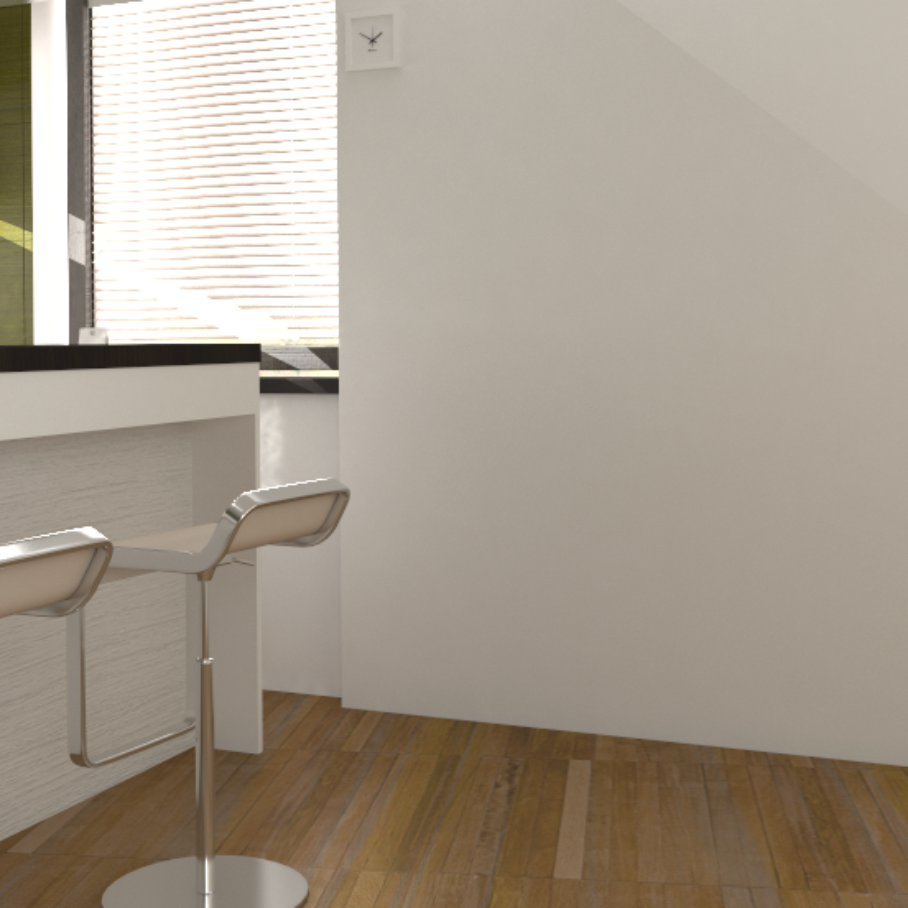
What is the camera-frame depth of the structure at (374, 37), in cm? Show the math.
Edges: (374, 12), (374, 69)
Actual span across the line of sight ~ 17.4 cm
Span in the image = 69 - 12 = 57 px
Focal length ~ 1460 px
Depth = focal length * actual span / span in the image = 1460 * 17.4 / 57 = 445.7 cm
